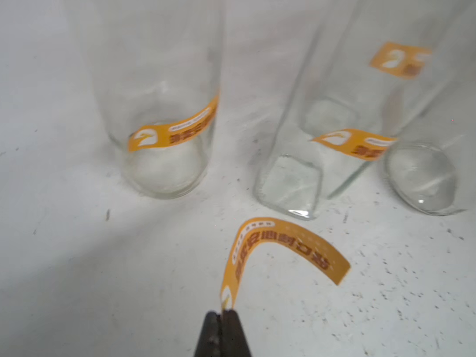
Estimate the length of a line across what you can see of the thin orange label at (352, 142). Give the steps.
Actual size ≈ 3.2 cm
Edges: (321, 136), (385, 150)
Size in the image = √((385 − 321)² + (150 − 136)²) = 66 px
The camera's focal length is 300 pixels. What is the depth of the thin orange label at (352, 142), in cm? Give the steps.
Distance from the camera = focal length × actual size ÷ size in the image = 300 × 3.2 ÷ 66 = 14.5 cm
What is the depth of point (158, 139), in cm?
16.2
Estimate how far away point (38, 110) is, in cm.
26.9
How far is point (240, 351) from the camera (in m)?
0.076
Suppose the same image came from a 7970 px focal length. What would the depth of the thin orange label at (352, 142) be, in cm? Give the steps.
Distance from the camera = focal length × actual size ÷ size in the image = 7970 × 3.2 ÷ 66 = 386.4 cm
